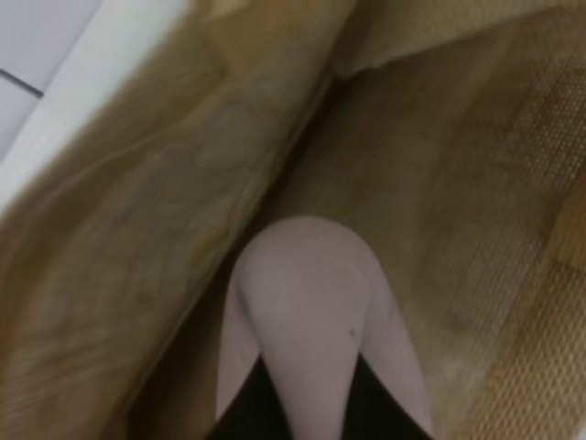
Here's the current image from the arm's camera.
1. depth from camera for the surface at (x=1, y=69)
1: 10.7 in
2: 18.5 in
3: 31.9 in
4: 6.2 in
2: 18.5 in
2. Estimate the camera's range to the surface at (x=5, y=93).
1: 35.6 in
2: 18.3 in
2: 18.3 in
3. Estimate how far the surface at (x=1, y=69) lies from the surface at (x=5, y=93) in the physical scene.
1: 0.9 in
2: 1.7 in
1: 0.9 in
